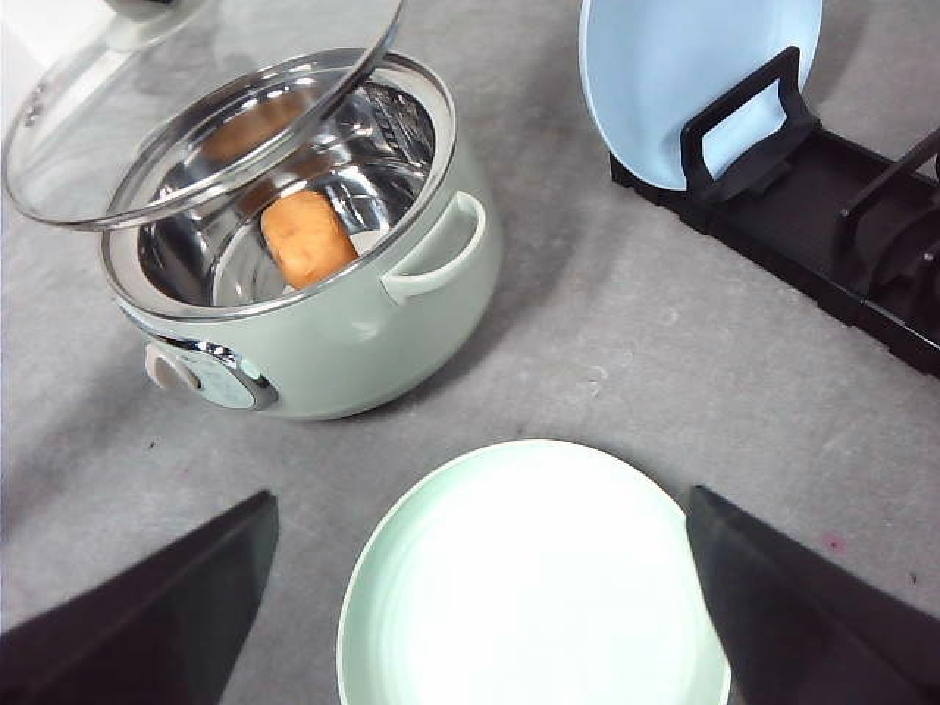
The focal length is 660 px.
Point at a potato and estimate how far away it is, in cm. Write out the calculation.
Pixel: (310, 240)
Opposite edges: (271, 255), (338, 218)
Size in pixels = √((338 − 271)² + (255 − 218)²) = 77 px
True size ≈ 5.1 cm
Depth = focal length × true size / size in pixels = 660 × 5.1 / 77 = 43.7 cm
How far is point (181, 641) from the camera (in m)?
0.091
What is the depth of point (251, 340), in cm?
36.3
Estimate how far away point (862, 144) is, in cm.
48.5
